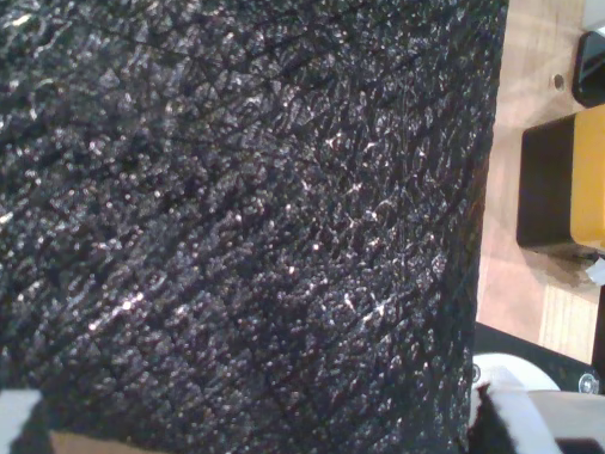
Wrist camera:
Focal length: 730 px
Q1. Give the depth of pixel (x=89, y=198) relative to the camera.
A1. 193 millimeters

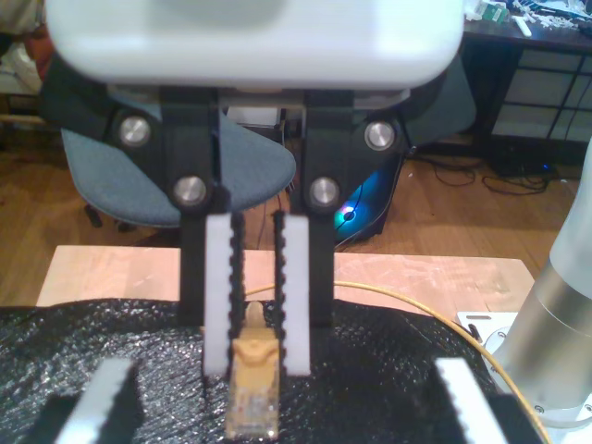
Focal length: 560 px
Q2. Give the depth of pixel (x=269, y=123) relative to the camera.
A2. 2243 millimeters

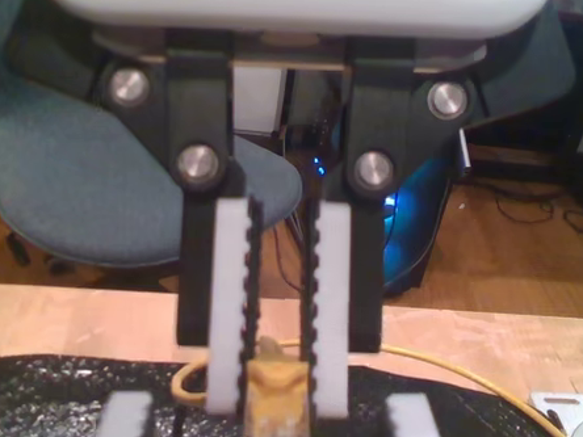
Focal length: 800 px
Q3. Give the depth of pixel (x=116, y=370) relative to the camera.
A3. 536 millimeters

